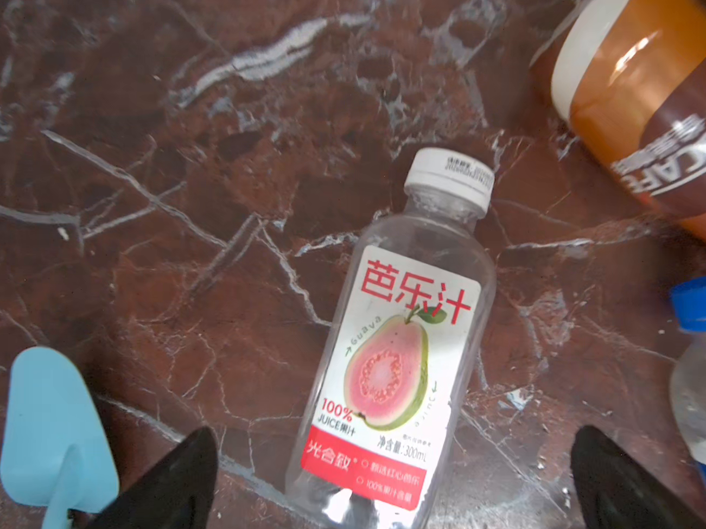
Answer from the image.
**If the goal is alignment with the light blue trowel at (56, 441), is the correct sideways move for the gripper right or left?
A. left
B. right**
A

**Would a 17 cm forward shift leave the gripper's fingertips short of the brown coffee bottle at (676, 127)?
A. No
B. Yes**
A

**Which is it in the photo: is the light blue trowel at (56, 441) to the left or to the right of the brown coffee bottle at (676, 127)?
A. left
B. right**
A

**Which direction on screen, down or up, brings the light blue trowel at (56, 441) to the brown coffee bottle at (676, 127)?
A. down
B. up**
B

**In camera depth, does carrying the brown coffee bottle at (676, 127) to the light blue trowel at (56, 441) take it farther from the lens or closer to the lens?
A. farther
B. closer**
A

